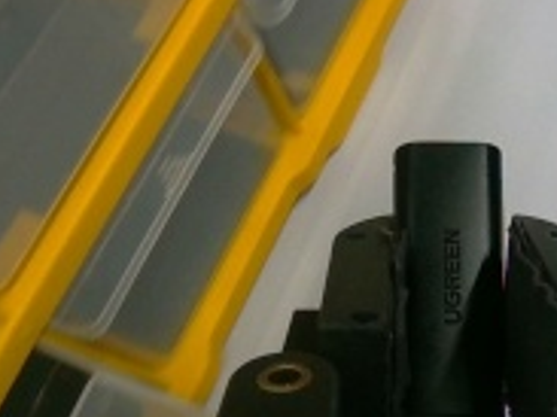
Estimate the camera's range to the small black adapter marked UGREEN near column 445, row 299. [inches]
3.6 in
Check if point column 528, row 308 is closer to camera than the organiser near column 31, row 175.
Yes
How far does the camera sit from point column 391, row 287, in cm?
8.3 cm
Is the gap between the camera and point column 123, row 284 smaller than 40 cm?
Yes
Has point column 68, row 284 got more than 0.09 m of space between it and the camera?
Yes
